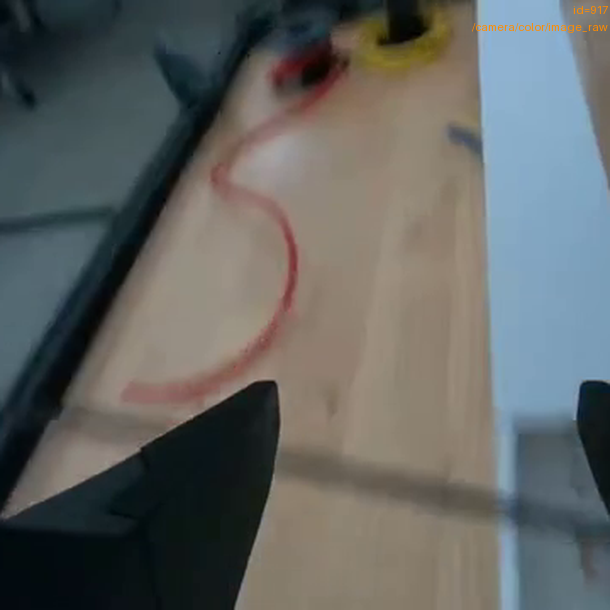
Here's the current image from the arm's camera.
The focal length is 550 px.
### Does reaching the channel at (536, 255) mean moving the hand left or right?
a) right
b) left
a)

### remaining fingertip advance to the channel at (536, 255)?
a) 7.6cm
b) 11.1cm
b)

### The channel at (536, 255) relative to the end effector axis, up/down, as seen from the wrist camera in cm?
up by 0.3cm

